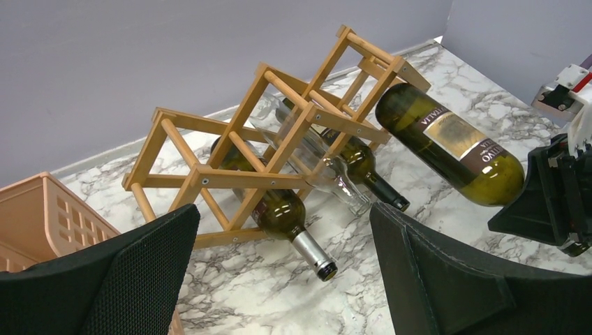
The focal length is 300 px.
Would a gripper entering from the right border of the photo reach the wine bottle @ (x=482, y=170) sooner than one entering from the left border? Yes
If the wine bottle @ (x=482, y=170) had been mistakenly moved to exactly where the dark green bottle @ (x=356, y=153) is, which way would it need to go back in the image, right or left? Right
